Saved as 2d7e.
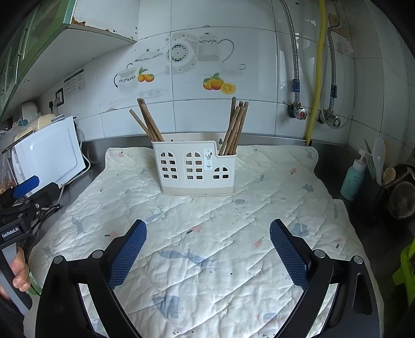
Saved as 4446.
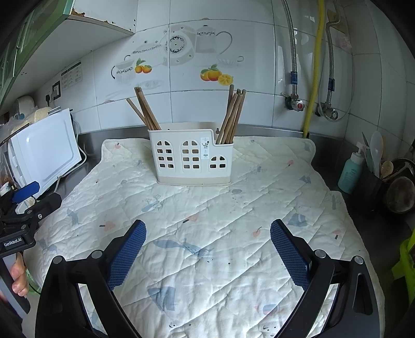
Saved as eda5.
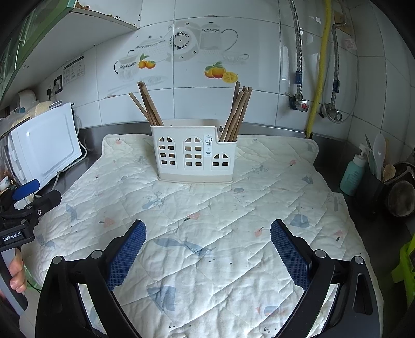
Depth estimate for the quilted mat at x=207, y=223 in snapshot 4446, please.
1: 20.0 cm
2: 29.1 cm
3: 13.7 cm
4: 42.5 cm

2: 29.1 cm

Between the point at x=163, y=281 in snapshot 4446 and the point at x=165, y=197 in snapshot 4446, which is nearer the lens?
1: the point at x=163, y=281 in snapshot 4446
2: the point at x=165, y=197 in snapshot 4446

1: the point at x=163, y=281 in snapshot 4446

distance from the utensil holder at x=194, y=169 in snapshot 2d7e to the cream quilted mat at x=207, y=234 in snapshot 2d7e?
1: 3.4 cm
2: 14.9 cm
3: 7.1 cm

2: 14.9 cm

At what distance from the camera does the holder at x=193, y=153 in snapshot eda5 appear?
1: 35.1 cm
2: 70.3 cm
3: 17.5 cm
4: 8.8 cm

1: 35.1 cm

